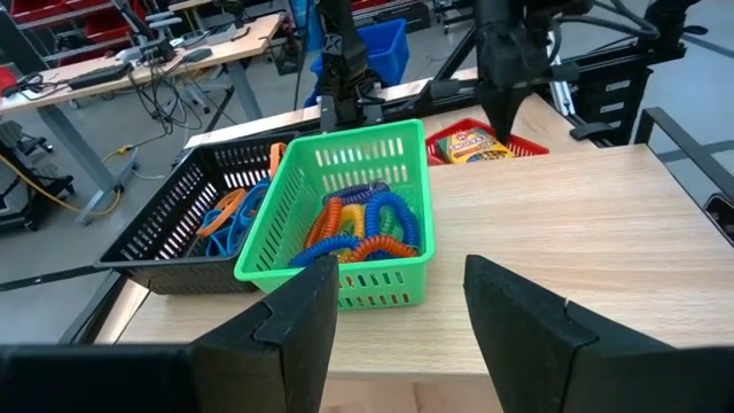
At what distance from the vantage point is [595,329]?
6.3 centimetres

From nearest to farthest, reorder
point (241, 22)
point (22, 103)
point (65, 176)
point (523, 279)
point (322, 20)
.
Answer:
point (523, 279) → point (322, 20) → point (22, 103) → point (241, 22) → point (65, 176)

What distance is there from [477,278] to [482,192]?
0.751 feet

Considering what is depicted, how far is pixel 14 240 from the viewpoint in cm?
237.4

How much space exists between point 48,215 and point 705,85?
4.255m

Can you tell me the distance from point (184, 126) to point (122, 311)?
3.044 meters

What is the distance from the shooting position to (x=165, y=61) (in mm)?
1856

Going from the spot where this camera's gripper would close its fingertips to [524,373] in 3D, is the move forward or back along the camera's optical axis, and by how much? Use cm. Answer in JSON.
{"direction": "back", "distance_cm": 3.6}

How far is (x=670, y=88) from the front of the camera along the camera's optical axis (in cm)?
218.8

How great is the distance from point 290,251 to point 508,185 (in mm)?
185

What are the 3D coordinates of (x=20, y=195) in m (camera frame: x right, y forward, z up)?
(-2.230, 2.342, 0.090)

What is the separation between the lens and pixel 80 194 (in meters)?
2.641

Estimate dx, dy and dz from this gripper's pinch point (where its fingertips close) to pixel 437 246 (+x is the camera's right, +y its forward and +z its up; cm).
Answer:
(4.0, 16.7, -0.8)

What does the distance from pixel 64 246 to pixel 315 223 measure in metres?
2.646

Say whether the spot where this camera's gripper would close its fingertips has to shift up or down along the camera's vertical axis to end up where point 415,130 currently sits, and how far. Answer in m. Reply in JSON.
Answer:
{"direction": "up", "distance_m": 0.082}

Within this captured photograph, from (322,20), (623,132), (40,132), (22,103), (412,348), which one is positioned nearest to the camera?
(412,348)

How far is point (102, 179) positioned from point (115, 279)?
2502mm

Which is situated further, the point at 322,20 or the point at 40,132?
the point at 40,132

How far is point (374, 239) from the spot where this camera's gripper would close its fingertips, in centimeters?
12.5

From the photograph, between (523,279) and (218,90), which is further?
(218,90)

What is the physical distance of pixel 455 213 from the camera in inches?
11.74

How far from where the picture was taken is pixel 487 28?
45.8 cm

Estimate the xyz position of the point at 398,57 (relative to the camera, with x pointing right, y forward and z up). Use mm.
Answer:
(148, 1928, 790)

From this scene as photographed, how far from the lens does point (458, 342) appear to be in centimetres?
21.5

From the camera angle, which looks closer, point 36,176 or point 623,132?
point 623,132

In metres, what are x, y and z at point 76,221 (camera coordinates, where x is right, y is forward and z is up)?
(-1.919, 2.399, -0.080)

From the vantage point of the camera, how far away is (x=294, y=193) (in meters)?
0.287
